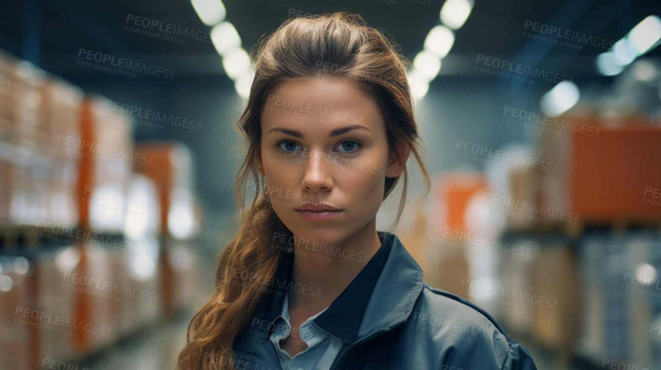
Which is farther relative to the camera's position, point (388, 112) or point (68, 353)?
point (68, 353)

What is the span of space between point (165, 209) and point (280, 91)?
28.7 feet

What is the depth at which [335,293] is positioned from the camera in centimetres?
141

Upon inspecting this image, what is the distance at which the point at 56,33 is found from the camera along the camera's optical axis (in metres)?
11.8

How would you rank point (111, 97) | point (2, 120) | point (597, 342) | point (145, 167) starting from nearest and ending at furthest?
point (2, 120), point (597, 342), point (145, 167), point (111, 97)

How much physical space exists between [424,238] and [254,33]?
623 centimetres

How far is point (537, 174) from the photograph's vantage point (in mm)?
6936

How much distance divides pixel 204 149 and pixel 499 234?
8598 millimetres

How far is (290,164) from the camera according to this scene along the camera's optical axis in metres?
1.30

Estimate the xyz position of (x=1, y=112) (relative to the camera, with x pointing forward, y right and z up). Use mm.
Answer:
(4487, -2627, 578)

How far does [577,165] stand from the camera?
5631 millimetres

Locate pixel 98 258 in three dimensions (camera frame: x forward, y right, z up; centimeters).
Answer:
(664, -273, -87)

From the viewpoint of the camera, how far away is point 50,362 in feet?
17.6

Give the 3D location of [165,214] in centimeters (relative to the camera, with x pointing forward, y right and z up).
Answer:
(970, -284, -51)

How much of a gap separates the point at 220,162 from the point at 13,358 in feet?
33.9

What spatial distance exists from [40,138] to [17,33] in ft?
25.2

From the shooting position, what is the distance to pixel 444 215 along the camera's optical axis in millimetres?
13178

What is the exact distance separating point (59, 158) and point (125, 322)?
111 inches

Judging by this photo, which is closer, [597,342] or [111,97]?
[597,342]

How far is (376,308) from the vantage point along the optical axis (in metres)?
1.26

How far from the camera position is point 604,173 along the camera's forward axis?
5.60m

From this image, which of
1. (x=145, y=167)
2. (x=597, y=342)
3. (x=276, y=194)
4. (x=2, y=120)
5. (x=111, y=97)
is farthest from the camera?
(x=111, y=97)
